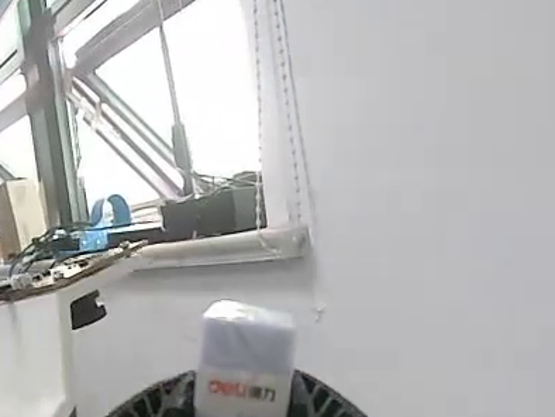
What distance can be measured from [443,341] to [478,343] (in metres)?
0.035

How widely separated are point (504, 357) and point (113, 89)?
1185 millimetres

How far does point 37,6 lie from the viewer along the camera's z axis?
1679mm

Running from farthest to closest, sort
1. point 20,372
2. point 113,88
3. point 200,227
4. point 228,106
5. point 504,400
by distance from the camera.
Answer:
point 113,88 > point 228,106 > point 200,227 > point 504,400 > point 20,372

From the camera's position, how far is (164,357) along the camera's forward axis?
0.901 m

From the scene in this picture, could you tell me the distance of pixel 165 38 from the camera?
3.686 ft

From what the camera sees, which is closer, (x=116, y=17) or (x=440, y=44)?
(x=440, y=44)

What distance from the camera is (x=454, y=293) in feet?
1.704

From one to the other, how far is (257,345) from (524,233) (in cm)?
40.3

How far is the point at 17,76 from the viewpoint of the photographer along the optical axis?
185.5 cm

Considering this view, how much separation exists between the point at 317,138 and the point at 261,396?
54.1 centimetres

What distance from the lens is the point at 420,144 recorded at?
54.6 cm

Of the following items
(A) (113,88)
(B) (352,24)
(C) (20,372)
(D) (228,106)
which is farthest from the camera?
(A) (113,88)

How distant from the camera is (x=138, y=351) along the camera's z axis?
96.6 centimetres

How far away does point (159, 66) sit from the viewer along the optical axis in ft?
4.095

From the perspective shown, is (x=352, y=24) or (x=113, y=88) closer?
(x=352, y=24)

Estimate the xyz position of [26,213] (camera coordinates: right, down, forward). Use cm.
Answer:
(-63.2, 1.3, 160.8)

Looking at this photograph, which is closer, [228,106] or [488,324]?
[488,324]

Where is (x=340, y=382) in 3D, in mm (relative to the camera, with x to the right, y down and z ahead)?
(63, 173, 622)

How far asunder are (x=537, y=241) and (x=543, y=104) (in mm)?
98

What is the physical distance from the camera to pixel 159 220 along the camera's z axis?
92.8 centimetres

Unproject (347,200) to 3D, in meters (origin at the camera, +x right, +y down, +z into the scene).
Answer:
(0.067, -0.007, 0.613)

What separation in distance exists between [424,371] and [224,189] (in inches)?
14.23
